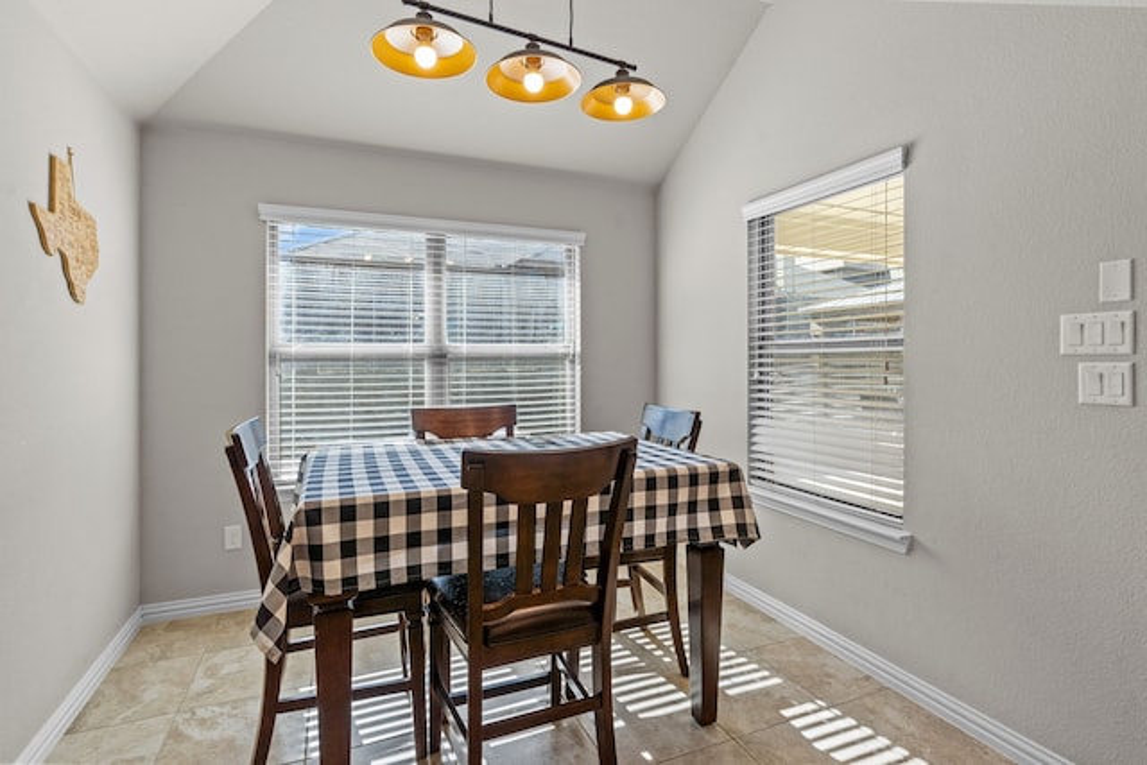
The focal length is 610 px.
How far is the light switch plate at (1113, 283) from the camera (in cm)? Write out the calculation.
Endpoints: (1115, 259), (1115, 302)
Physical size ≈ 11.3 cm
Apparent size = 302 − 259 = 43 px
Depth = focal length × physical size ÷ apparent size = 610 × 11.3 ÷ 43 = 160.3 cm
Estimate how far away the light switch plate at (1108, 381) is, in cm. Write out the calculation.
Endpoints: (1077, 384), (1134, 384)
Physical size ≈ 15.4 cm
Apparent size = 1134 − 1077 = 57 px
Depth = focal length × physical size ÷ apparent size = 610 × 15.4 ÷ 57 = 164.8 cm
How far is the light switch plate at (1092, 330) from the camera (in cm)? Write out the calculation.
Endpoints: (1059, 334), (1134, 332)
Physical size ≈ 20.7 cm
Apparent size = √((1134 − 1059)² + (334 − 332)²) = 75 px
Depth = focal length × physical size ÷ apparent size = 610 × 20.7 ÷ 75 = 168.4 cm
